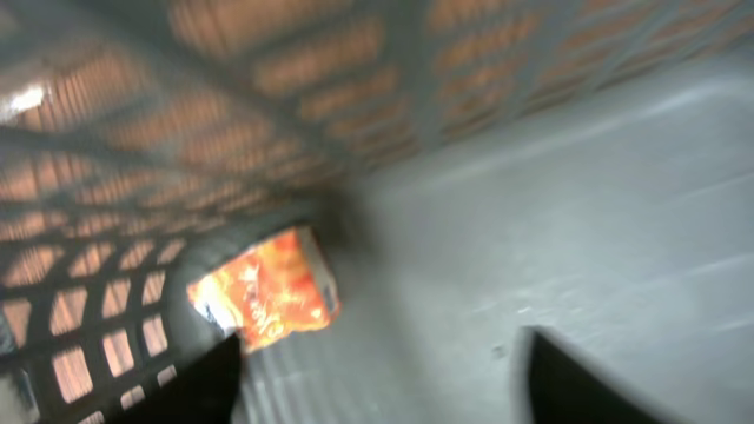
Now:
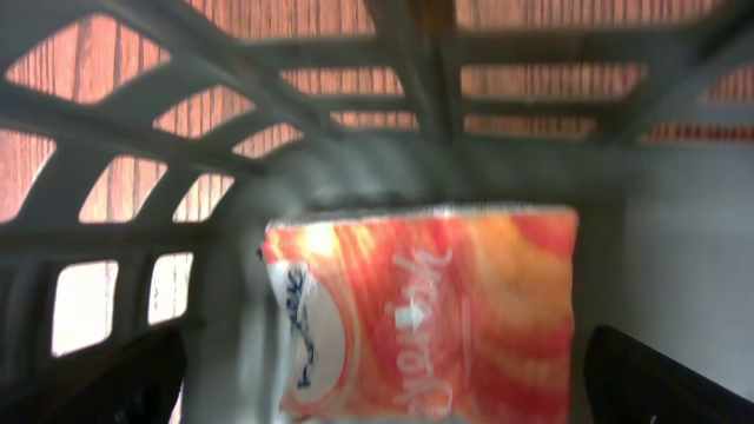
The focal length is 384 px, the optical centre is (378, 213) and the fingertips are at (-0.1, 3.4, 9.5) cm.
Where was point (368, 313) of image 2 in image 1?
[236, 304]
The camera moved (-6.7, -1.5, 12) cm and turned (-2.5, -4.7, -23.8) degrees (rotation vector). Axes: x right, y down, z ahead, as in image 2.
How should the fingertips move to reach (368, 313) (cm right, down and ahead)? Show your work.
Same point in image 1: (236, 304)
Lens distortion: small
Corrected for the turn = (236, 304) rotated by (2.5, 4.7, 23.8) degrees = (251, 228)
Parallax in x = 251 − 368 = -117 px
Pixels from centre = 251 − 378 = -127 px
Depth = (focal length × move right − pixels from centre × move ahead) ÷ parallax = (384 × (-6.7) − (-127) × 12) ÷ (-117) = (-2572.8 − (-1524)) ÷ (-117) = -1048.8 ÷ (-117) = 9.0 cm
Right of the camera = (x − centre x) × depth ÷ focal length = (368 − 378) × 9.0 ÷ 384 = -0.2 cm
Down from the camera = (y − centre y) × depth ÷ focal length = (313 − 213) × 9.0 ÷ 384 = 2.3 cm
From the fingertips = (right, down, depth) − fingertips = (-0.2, 2.3, 9.0) − (-0.1, 3.4, 9.5) = (-0.1, -1.1, -0.5) cm
Between the fingers? maybe
